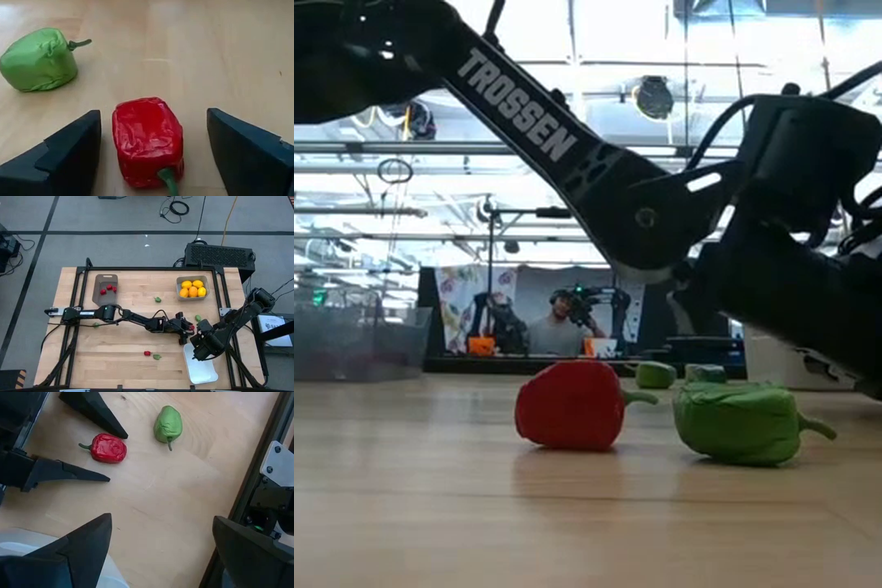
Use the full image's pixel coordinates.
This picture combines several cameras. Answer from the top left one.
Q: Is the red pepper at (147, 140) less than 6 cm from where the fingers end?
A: Yes
